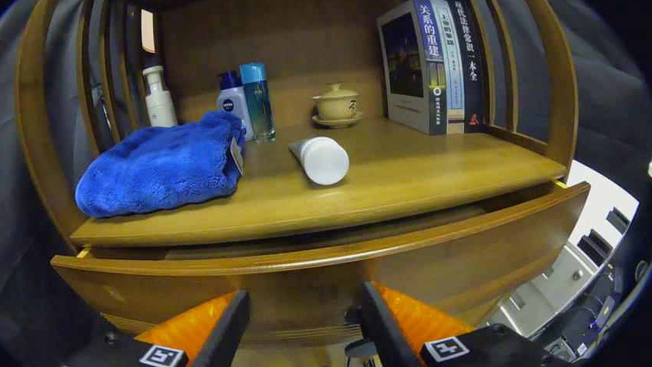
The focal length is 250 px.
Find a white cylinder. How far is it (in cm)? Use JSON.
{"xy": [323, 157], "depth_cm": 21.2}
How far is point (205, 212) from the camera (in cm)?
20.4
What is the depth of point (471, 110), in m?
0.30
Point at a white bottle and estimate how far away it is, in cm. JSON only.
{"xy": [158, 95], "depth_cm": 35.6}
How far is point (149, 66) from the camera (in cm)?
35.6
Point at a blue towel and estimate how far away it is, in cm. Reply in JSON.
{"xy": [168, 168], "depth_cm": 20.3}
